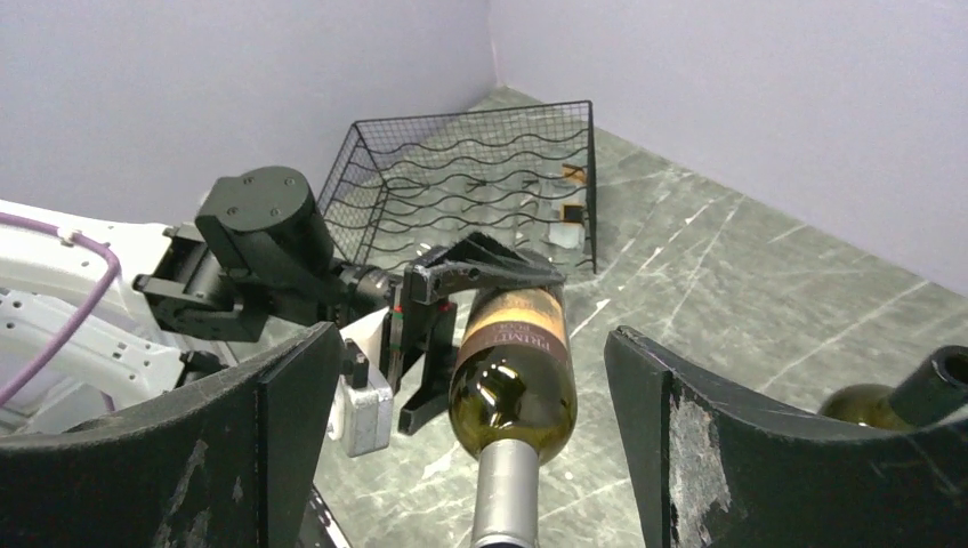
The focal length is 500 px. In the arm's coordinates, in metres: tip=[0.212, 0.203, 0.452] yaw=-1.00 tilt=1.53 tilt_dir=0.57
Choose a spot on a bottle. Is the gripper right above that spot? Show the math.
Bottle: pixel (513, 396)
Where the gripper would land: (521, 453)
Error right in the picture ≈ -0.004 m
Error up in the picture ≈ 0.030 m
Picture right, in the arm's axes = (cos(yaw), sin(yaw)) = (cos(-1.00), sin(-1.00)) = (0.540, -0.841)
Picture up, in the arm's axes = (-sin(yaw), cos(yaw)) = (0.841, 0.540)
Move = error right × picture right + error up × picture up = -0.004 × (0.540, -0.841) + 0.030 × (0.841, 0.540) = (0.023, 0.020) m
Goal = tip + move = (0.212, 0.203) + (0.023, 0.020) = (0.235, 0.223) m
Distance to move = √(0.023² + 0.020²) = 0.030 m
Lined up (within 0.02 m)? 0.030 ≥ 0.02, so no
